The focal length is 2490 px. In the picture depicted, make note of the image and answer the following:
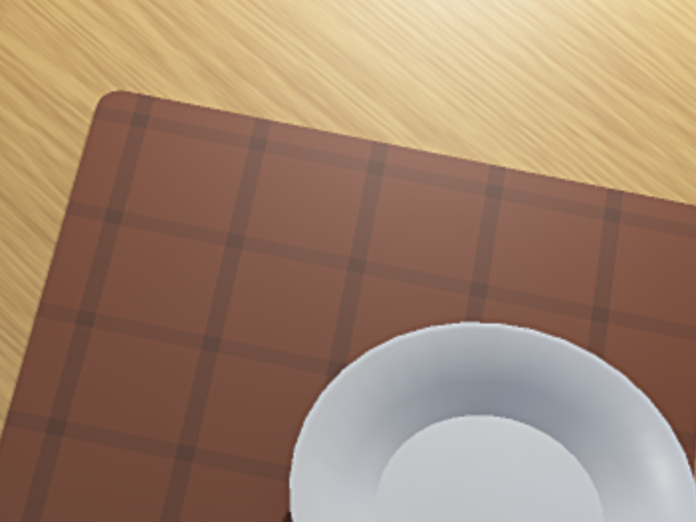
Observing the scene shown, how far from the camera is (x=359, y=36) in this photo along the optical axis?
1.182m

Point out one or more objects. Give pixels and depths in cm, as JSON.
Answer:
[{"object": "plate", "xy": [484, 495], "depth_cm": 104.4}]

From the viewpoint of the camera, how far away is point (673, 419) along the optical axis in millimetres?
1080

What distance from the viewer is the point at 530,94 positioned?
1.174 m

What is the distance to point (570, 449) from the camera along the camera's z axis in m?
1.060

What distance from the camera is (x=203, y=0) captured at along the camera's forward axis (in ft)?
3.881

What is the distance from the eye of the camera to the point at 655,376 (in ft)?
3.580

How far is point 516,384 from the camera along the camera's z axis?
1068 millimetres

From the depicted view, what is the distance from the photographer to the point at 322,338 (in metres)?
1.082
